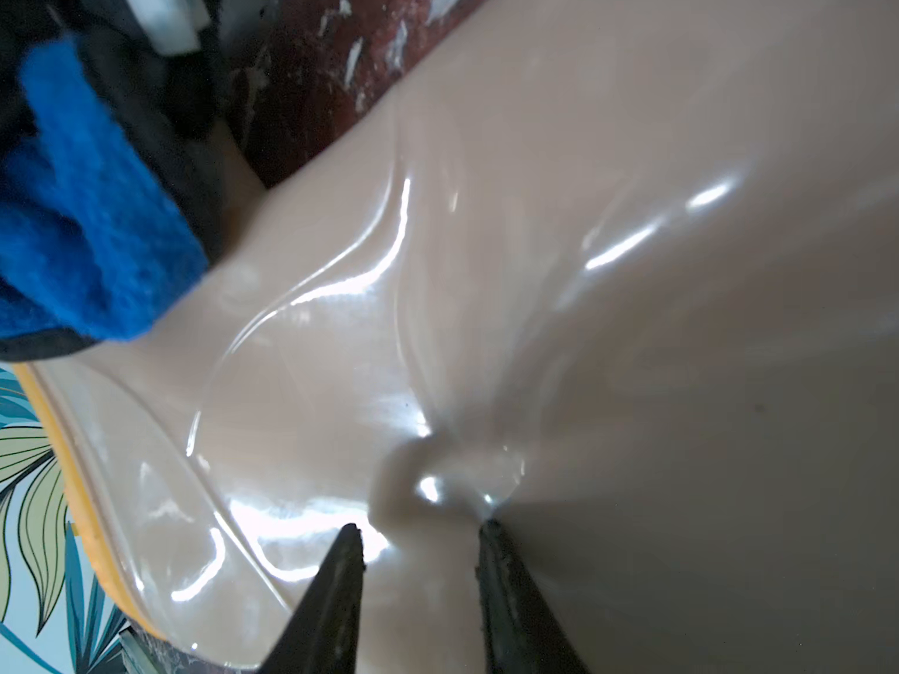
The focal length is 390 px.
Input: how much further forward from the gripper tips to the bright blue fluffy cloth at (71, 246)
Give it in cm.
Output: 2.3 centimeters
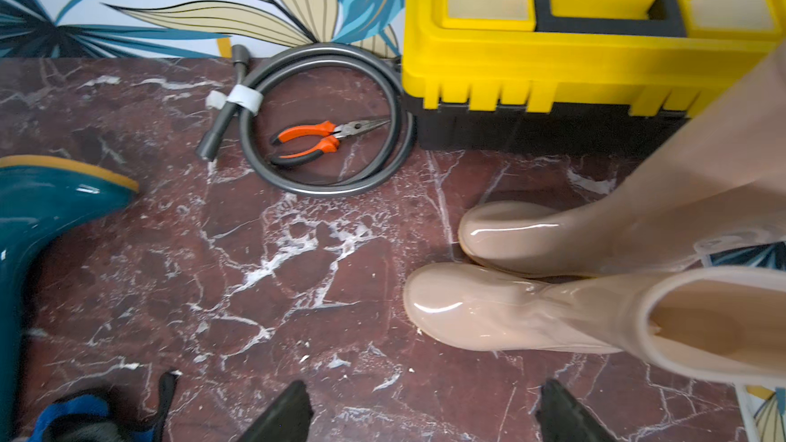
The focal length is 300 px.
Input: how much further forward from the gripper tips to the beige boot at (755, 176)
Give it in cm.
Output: 10.5 centimeters
